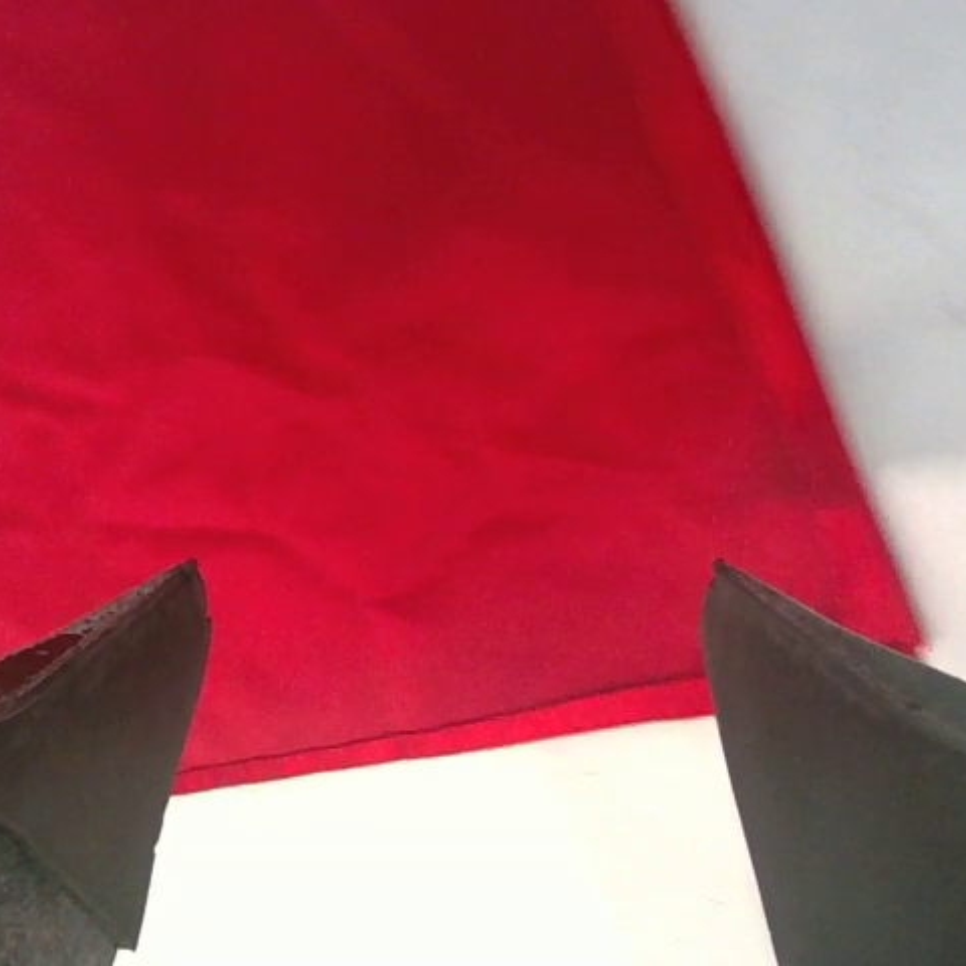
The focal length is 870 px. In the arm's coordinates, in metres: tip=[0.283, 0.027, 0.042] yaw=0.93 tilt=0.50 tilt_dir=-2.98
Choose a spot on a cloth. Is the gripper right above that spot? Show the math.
Cloth: at (274, 290)
Spot straight below the gripper: (515, 485)
Error right in the picture ≈ -0.052 m
Error up in the picture ≈ 0.034 m
Picture right, in the arm's axes = (cos(yaw), sin(yaw)) = (cos(0.93), sin(0.93)) = (0.598, 0.802)
Picture up, in the arm's axes = (-sin(yaw), cos(yaw)) = (-0.802, 0.598)
Move = error right × picture right + error up × picture up = -0.052 × (0.598, 0.802) + 0.034 × (-0.802, 0.598) = (-0.058, -0.021) m
New position = tip + move = (0.283, 0.027) + (-0.058, -0.021) = (0.225, 0.006) m
Distance to move = √((-0.058)² + (-0.021)²) = 0.062 m
Lined up (within 0.02 m)? 0.062 ≥ 0.02, so no
